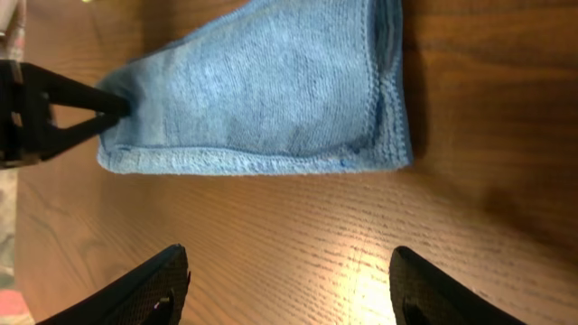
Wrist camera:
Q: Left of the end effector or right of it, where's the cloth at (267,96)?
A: Left.
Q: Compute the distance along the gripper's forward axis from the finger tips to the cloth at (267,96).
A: 9.2 cm.
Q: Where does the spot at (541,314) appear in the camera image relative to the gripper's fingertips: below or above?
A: Below.
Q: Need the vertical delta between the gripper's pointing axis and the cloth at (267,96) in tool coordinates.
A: Up by 3.6 cm.
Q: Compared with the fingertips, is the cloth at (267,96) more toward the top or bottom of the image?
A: Top.
